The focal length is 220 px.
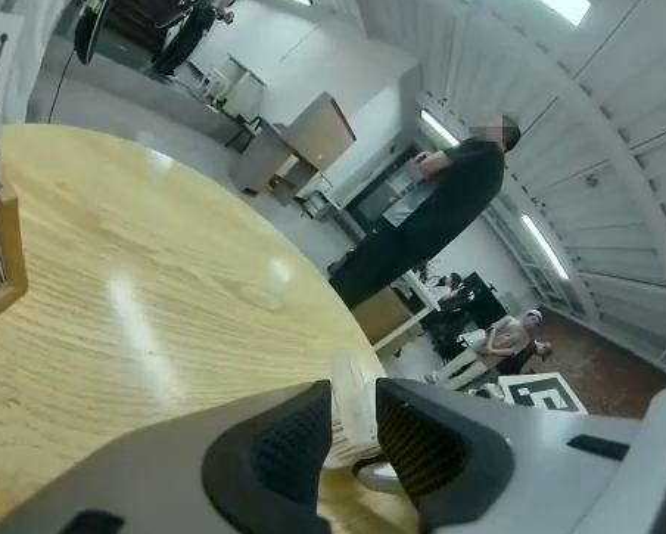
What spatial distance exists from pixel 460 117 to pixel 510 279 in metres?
3.588

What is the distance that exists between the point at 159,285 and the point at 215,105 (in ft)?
13.282

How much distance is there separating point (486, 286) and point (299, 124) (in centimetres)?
485.0

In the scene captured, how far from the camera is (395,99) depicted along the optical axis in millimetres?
2999

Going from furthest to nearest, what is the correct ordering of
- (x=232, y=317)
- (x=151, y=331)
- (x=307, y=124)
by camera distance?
1. (x=307, y=124)
2. (x=232, y=317)
3. (x=151, y=331)

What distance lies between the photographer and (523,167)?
2399mm

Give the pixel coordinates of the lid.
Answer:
[352, 406]

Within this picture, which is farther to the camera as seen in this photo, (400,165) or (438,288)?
(400,165)

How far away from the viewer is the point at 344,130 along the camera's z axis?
236.7 cm

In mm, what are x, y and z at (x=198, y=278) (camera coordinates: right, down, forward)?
(-134, 10, 204)

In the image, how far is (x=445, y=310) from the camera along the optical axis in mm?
2182

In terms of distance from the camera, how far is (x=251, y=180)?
2282 mm

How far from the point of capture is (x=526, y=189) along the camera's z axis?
8.792 feet

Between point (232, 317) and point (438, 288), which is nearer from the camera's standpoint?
point (232, 317)

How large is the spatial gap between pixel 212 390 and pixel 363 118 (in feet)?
12.368

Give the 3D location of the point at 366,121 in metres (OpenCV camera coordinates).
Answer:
(0.491, -2.282, 3.130)

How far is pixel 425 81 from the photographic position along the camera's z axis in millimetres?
2856

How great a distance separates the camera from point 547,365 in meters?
2.690
